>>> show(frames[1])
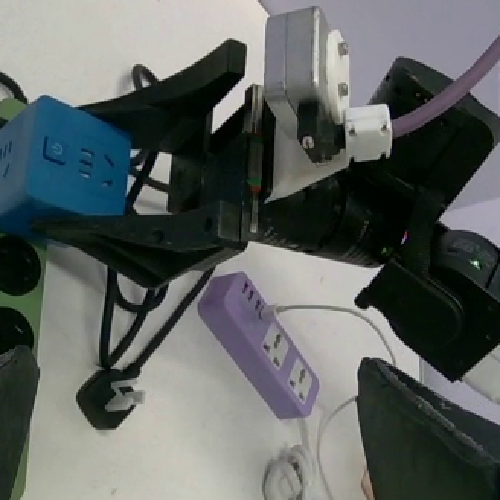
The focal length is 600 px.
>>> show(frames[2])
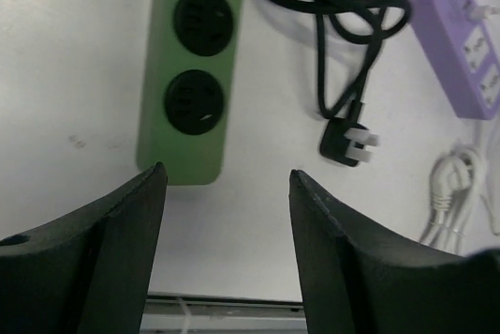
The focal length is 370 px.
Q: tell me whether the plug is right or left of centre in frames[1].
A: Left
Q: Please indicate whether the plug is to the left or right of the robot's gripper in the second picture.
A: Right
